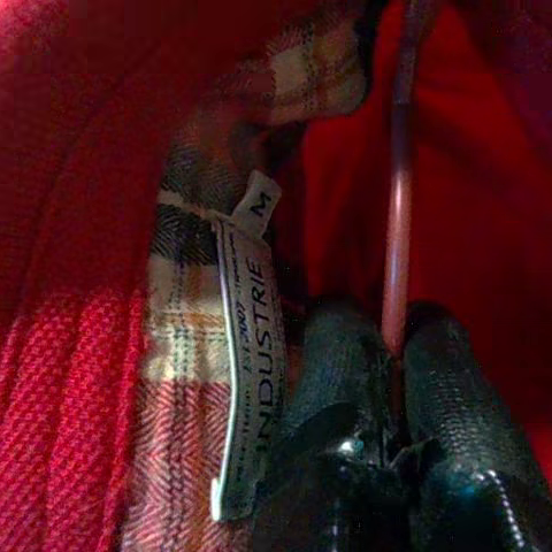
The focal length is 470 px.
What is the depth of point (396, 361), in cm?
8.1
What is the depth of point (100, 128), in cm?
6.4
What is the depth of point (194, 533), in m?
0.068
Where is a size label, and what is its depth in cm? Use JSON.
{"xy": [251, 304], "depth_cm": 8.6}
